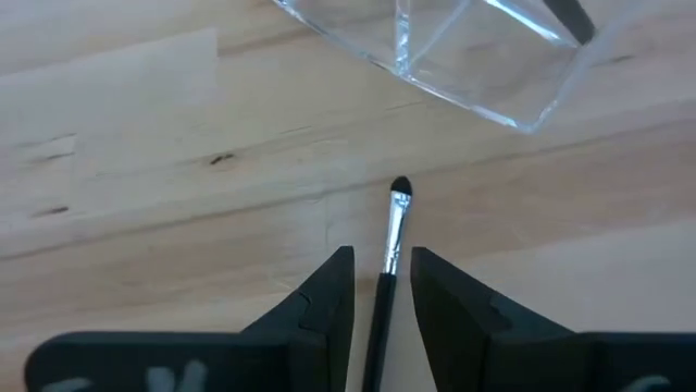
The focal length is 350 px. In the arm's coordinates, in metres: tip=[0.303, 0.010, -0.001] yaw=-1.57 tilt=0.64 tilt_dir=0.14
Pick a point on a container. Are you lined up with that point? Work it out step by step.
Container: pixel (477, 54)
Where the gripper would land if it went straight down: (383, 262)
Offset right in the picture ≈ 0.040 m
Offset up in the picture ≈ 0.084 m
Picture right, in the arm's axes = (cos(yaw), sin(yaw)) = (cos(-1.57), sin(-1.57)) = (0.001, -1.000)
Picture up, in the arm's axes = (-sin(yaw), cos(yaw)) = (1.000, 0.001)
Move = offset right · picture right + offset up · picture up = 0.040 · (0.001, -1.000) + 0.084 · (1.000, 0.001) = (0.084, -0.040) m
New position = tip + move = (0.303, 0.010) + (0.084, -0.040) = (0.387, -0.030) m
Length of the move = √(0.084² + (-0.040)²) = 0.093 m
Lined up (within 0.02 m)? 0.093 ≥ 0.02, so no
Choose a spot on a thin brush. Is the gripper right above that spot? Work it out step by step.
Thin brush: pixel (393, 235)
Where the gripper would land if it went straight down: (383, 262)
Offset right in the picture ≈ 0.003 m
Offset up in the picture ≈ 0.010 m
Picture right, in the arm's axes = (cos(yaw), sin(yaw)) = (cos(-1.57), sin(-1.57)) = (0.001, -1.000)
Picture up, in the arm's axes = (-sin(yaw), cos(yaw)) = (1.000, 0.001)
Move = offset right · picture right + offset up · picture up = 0.003 · (0.001, -1.000) + 0.010 · (1.000, 0.001) = (0.010, -0.003) m
New position = tip + move = (0.303, 0.010) + (0.010, -0.003) = (0.313, 0.007) m
Length of the move = √(0.010² + (-0.003)²) = 0.010 m
Lined up (within 0.02 m)? 0.010 < 0.02, so yes
